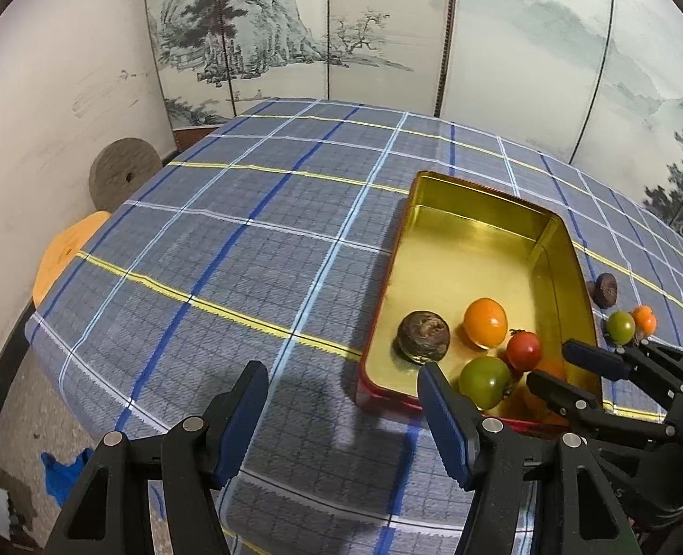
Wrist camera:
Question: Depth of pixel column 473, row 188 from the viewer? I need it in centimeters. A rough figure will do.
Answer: Approximately 28 cm.

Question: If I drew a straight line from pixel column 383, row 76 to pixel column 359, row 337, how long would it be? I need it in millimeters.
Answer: I get 983 mm.

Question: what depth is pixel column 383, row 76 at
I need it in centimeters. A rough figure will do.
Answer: It's about 84 cm away.

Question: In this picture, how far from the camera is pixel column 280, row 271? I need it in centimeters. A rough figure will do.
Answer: It's about 26 cm away.

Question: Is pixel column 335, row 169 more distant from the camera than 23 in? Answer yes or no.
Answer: no

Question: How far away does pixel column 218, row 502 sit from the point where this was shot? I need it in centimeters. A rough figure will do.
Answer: Pixel column 218, row 502 sits about 13 cm away.

